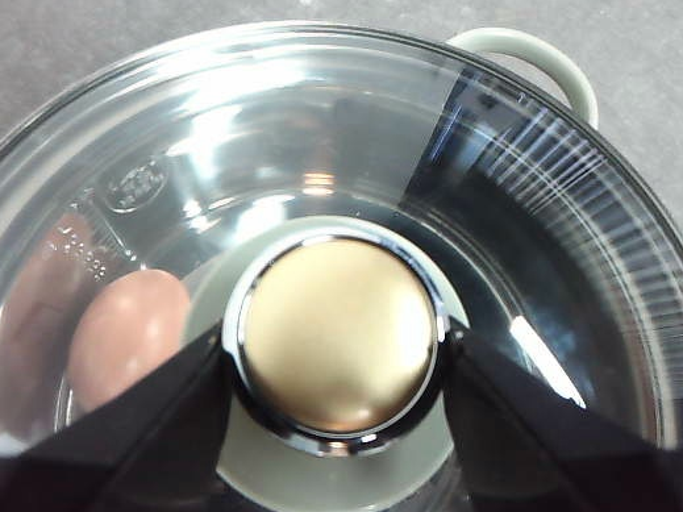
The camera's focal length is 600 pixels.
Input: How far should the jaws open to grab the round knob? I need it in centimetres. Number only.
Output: 3.6
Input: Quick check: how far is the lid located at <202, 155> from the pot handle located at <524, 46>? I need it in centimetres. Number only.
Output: 13.9
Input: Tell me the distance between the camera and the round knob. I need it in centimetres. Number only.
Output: 11.4
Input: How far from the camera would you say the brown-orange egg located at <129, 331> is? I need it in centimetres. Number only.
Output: 23.2
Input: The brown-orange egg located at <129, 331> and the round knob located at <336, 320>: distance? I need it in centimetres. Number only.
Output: 14.5
